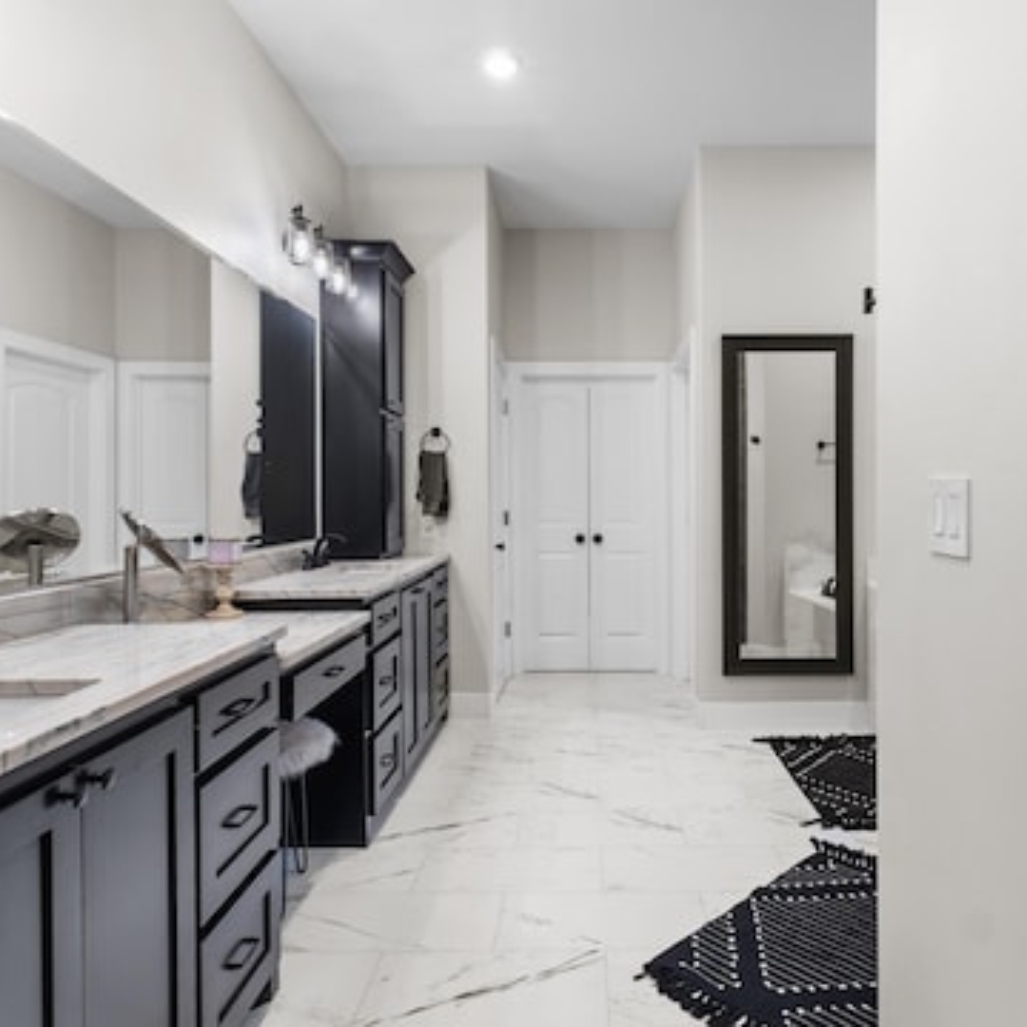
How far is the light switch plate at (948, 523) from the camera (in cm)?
124.1
